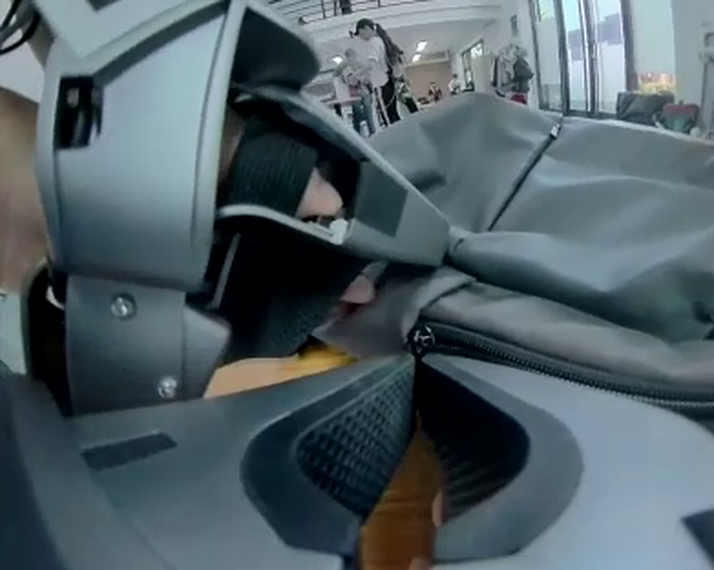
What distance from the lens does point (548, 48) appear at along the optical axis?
2.605 m

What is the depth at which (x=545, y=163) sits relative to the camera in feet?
0.604

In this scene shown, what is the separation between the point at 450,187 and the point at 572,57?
4750mm

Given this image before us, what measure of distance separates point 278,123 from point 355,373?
0.272ft

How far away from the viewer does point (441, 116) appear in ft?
0.762

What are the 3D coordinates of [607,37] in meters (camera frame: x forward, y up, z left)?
(1.589, 2.959, -2.978)

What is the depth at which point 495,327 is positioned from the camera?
112mm

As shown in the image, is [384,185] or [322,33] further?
[322,33]

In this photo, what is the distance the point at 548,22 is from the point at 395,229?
5309 mm

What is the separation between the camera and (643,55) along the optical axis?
4.117 feet

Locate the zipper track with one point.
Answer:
(616,388)

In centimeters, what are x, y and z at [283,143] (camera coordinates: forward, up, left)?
(8.8, 4.7, 2.7)

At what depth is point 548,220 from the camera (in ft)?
0.474

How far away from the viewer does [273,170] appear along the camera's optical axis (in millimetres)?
90

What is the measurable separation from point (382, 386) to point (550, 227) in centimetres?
14.4

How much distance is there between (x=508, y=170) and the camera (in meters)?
0.192

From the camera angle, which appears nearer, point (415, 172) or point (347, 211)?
point (347, 211)

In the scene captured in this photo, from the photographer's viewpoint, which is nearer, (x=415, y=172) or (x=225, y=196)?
(x=225, y=196)
